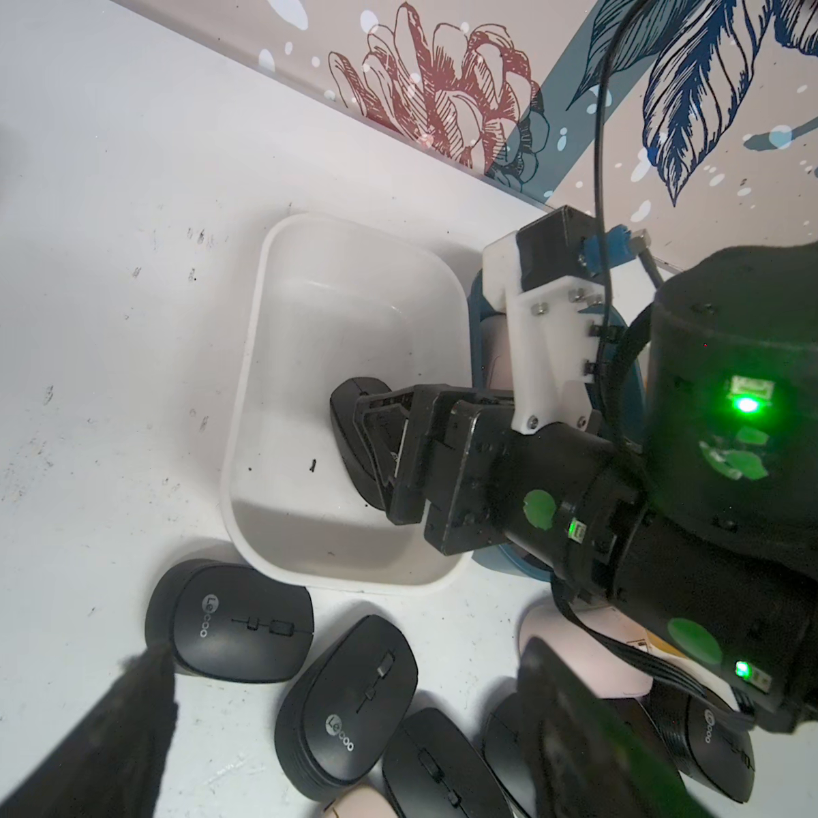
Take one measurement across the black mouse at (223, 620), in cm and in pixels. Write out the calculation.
Actual span ~ 9.7 cm
Edges: (149, 604), (311, 639)
Apparent span = sqrt((311 - 149)**2 + (639 - 604)**2) = 166 px
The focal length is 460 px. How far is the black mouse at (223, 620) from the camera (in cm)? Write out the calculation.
Distance = focal length * actual span / apparent span = 460 * 9.7 / 166 = 26.9 cm
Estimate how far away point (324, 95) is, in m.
0.528
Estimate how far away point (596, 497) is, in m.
0.172
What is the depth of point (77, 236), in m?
0.346
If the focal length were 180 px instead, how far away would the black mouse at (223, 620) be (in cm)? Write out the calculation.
Distance = focal length * actual span / apparent span = 180 * 9.7 / 166 = 10.5 cm
